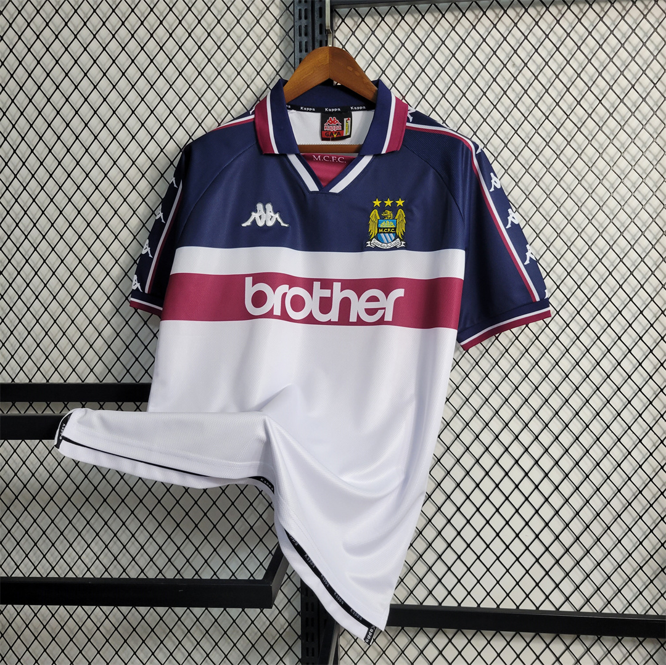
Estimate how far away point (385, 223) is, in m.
0.978
